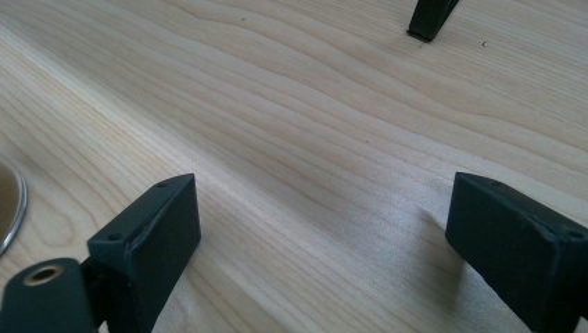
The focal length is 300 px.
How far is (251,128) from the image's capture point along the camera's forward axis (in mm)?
160

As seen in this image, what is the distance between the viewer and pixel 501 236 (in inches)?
3.06

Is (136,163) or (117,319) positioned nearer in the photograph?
(117,319)

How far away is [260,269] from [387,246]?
0.180 feet

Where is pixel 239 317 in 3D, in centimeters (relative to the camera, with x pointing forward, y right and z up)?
(11.5, -2.1, -5.8)

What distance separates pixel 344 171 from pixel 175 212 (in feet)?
0.289

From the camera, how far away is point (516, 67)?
182mm

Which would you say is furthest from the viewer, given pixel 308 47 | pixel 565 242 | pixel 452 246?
pixel 308 47

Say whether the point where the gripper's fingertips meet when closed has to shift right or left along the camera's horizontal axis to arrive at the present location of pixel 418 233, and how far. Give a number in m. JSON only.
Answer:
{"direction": "right", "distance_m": 0.046}

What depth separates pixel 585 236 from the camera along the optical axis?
6.2 centimetres

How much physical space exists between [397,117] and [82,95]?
0.178 meters

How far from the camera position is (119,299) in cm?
6.2

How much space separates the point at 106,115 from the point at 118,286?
0.134m

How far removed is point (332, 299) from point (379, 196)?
51 mm

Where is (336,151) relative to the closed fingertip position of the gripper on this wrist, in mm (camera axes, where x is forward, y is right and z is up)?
(40, 13, 14)

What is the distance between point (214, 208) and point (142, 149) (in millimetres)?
53

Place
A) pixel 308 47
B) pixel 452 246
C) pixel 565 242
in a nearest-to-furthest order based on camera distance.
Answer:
pixel 565 242 → pixel 452 246 → pixel 308 47

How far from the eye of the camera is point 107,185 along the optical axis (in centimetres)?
14.4

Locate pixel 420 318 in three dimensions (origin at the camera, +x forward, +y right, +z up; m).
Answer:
(0.114, 0.049, -0.058)

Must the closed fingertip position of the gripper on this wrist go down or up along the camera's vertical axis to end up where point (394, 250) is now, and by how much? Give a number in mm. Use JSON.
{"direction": "down", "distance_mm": 29}

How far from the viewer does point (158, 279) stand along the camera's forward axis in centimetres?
7.2

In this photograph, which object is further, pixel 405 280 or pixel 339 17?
pixel 339 17

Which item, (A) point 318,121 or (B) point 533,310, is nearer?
(B) point 533,310

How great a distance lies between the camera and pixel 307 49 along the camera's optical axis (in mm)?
189

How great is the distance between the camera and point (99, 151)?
15.3cm

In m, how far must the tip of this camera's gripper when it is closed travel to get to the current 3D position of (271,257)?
0.039

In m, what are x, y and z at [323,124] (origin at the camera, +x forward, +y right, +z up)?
(0.161, 0.016, 0.022)
